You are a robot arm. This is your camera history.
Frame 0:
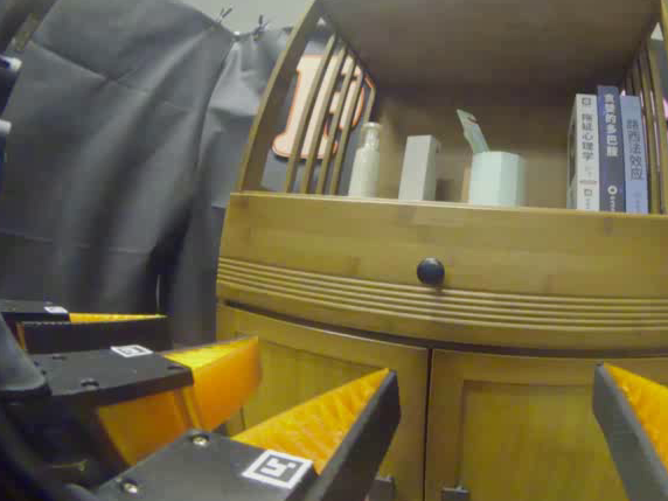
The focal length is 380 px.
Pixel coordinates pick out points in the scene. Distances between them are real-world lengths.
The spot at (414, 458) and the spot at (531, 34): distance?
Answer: 86.4cm
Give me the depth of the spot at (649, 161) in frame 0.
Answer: 46.1cm
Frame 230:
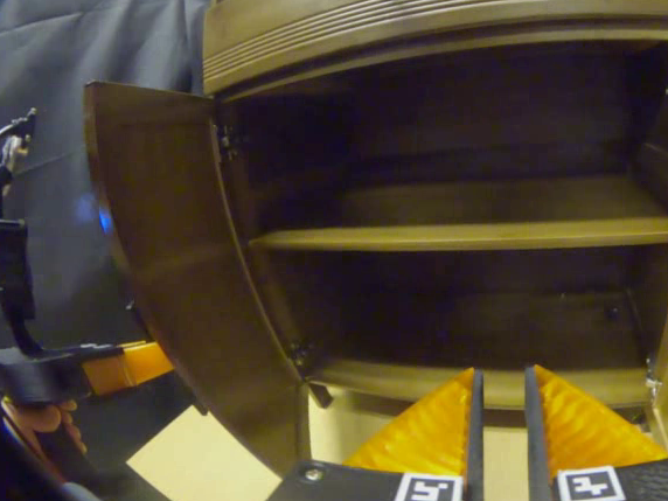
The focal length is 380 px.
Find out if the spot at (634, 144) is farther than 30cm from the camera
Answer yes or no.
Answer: yes
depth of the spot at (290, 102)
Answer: 59.4cm
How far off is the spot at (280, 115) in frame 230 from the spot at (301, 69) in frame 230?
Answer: 20.4cm
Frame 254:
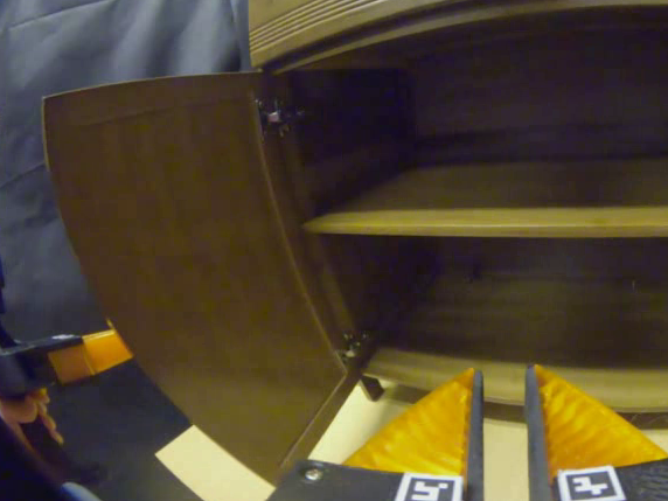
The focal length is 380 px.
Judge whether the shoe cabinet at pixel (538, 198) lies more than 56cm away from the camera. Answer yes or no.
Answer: no
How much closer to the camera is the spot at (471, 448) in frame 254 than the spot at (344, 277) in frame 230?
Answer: 66.9cm
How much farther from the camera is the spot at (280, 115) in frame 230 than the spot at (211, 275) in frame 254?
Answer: 19.0cm
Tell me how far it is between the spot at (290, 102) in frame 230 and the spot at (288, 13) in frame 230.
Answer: 24.2cm
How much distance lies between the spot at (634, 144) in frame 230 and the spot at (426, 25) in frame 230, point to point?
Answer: 40.4cm
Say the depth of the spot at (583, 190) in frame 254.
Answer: 35.4cm
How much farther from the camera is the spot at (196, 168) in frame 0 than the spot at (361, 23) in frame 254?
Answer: 83.6cm
